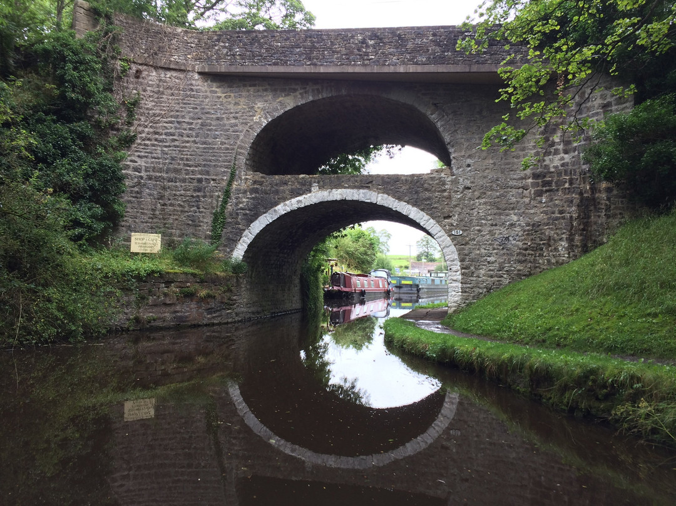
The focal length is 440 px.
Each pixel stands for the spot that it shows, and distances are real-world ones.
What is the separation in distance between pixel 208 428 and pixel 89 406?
49.4 inches

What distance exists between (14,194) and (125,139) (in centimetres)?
499

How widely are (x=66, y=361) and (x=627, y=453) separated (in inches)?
248

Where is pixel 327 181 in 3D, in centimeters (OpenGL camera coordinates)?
(-27, 178, -1093)

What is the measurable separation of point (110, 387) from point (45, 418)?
105cm

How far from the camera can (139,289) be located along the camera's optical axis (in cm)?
918

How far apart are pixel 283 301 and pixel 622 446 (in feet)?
40.1

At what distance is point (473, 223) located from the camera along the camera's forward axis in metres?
10.4

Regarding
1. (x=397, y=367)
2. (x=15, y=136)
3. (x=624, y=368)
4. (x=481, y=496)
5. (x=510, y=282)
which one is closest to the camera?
(x=481, y=496)

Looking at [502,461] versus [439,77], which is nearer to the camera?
[502,461]

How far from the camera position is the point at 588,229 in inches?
375

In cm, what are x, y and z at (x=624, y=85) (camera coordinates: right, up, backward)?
(615, 359, -941)

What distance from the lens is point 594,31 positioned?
8.76 metres

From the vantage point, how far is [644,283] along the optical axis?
249 inches

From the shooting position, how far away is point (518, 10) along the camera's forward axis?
6.42 meters

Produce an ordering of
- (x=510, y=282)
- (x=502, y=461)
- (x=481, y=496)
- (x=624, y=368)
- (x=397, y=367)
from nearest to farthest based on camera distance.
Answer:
(x=481, y=496)
(x=502, y=461)
(x=624, y=368)
(x=397, y=367)
(x=510, y=282)

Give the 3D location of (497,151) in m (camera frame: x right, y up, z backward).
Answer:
(3.79, 2.40, -10.43)

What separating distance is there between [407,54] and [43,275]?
351 inches

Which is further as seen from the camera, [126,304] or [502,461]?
[126,304]

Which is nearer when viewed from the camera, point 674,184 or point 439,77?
point 674,184

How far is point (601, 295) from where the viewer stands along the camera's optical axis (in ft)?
22.2

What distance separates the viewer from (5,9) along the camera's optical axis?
10.6 metres

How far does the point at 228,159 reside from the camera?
1133cm
